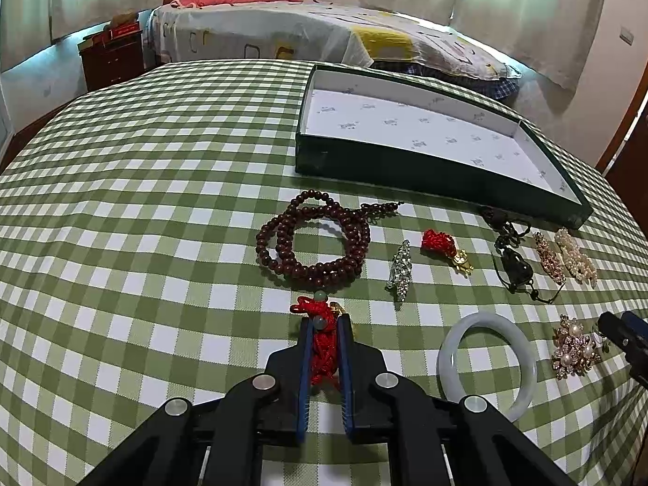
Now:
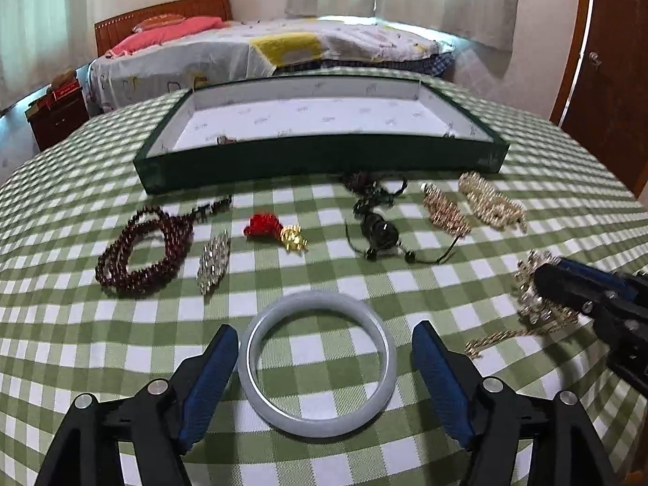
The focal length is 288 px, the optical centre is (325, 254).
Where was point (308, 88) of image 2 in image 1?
[426, 100]
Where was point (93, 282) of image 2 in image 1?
[247, 262]
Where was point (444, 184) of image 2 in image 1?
[546, 233]
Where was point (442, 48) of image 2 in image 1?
[510, 73]
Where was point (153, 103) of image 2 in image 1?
[253, 65]
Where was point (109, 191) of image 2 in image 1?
[233, 152]
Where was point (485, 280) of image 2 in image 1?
[572, 321]
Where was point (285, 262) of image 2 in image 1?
[456, 281]
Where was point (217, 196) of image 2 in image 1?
[379, 197]
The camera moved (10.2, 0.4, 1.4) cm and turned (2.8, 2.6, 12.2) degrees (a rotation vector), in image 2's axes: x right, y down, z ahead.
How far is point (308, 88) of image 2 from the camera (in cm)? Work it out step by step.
Same point in image 1: (426, 100)
Lens distortion: too large to triangulate
Depth ≈ 34.4 cm
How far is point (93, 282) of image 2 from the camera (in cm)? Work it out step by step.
Same point in image 1: (247, 262)
Lens distortion: too large to triangulate
Depth ≈ 14.2 cm
